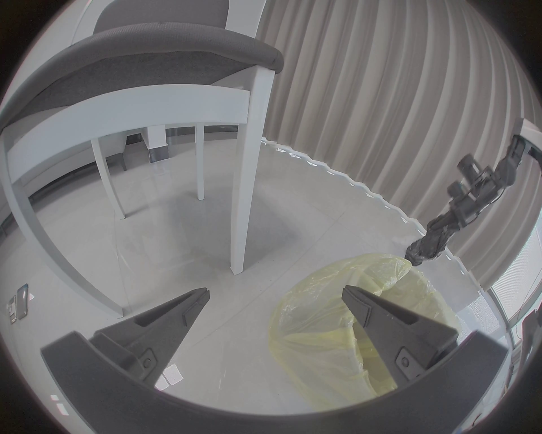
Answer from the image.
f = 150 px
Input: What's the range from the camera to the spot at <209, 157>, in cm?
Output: About 97.6 cm.
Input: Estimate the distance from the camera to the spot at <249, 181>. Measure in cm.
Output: About 22.2 cm.
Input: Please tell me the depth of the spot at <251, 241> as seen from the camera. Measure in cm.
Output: About 48.6 cm.
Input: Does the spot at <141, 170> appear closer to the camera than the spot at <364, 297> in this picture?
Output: No.
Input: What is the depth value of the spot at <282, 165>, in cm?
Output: About 112.4 cm.
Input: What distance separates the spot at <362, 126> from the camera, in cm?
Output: About 97.2 cm.
